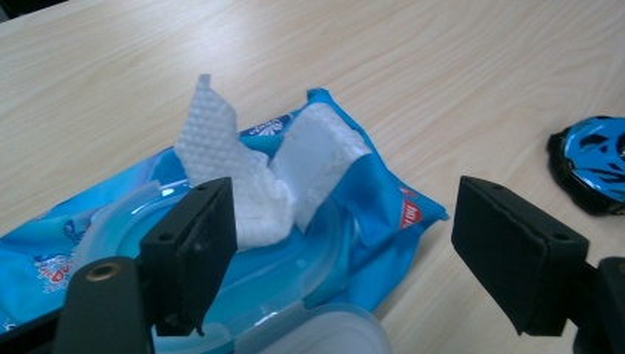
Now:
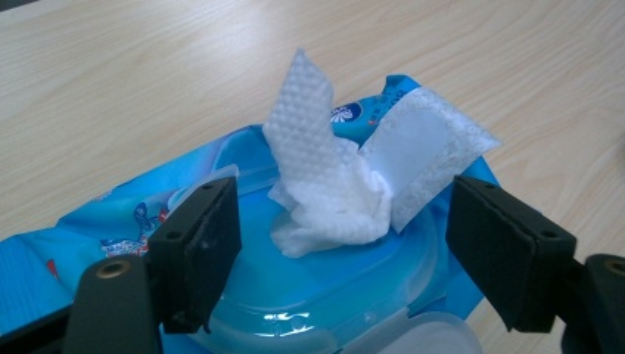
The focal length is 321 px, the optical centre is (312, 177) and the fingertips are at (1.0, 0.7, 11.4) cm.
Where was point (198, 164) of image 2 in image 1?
[133, 180]
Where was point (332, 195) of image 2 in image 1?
[243, 203]
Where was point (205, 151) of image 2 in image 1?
[140, 168]
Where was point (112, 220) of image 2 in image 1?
[46, 237]
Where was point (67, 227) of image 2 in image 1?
[6, 247]
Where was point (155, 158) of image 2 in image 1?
[103, 175]
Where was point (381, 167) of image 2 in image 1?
[286, 176]
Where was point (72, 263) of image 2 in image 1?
[4, 280]
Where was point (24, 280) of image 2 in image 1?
out of view
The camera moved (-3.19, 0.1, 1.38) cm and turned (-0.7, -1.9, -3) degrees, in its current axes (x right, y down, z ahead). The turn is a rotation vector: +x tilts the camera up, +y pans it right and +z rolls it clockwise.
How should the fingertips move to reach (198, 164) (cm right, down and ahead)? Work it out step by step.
Same point in image 1: (133, 180)
Lens distortion: small
Corrected for the turn = (133, 180) rotated by (0.7, 1.9, 3) degrees = (147, 167)
Parallax in x = 147 − 198 = -51 px
Pixels from centre = 147 − 312 = -165 px
Depth = (focal length × move right − pixels from centre × move ahead) / parallax = (321 × (-3.19) − (-165) × 1.38) / (-51) = (-1023.99 − (-227.7)) / (-51) = -796.29 / (-51) = 15.6 cm
Right of the camera = (x − centre x) × depth / focal length = (198 − 312) × 15.6 / 321 = -5.5 cm
Down from the camera = (y − centre y) × depth / focal length = (164 − 177) × 15.6 / 321 = -0.6 cm
From the fingertips = (right, down, depth) − fingertips = (-5.5, -0.6, 15.6) − (1.0, 0.7, 11.4) = (-6.5, -1.3, 4.2) cm
Between the fingers? no
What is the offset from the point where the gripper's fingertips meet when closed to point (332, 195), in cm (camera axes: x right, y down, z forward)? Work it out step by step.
Same point in image 1: (243, 203)
Lens distortion: small
Corrected for the turn = (243, 203) rotated by (0.7, 1.9, 3) degrees = (253, 196)
Parallax in x = 253 − 332 = -79 px
Pixels from centre = 253 − 312 = -59 px
Depth = (focal length × move right − pixels from centre × move ahead) / parallax = (321 × (-3.19) − (-59) × 1.38) / (-79) = (-1023.99 − (-81.42)) / (-79) = -942.57 / (-79) = 11.9 cm
Right of the camera = (x − centre x) × depth / focal length = (332 − 312) × 11.9 / 321 = 0.7 cm
Down from the camera = (y − centre y) × depth / focal length = (195 − 177) × 11.9 / 321 = 0.7 cm
From the fingertips = (right, down, depth) − fingertips = (0.7, 0.7, 11.9) − (1.0, 0.7, 11.4) = (-0.3, 0.0, 0.5) cm
Between the fingers? maybe
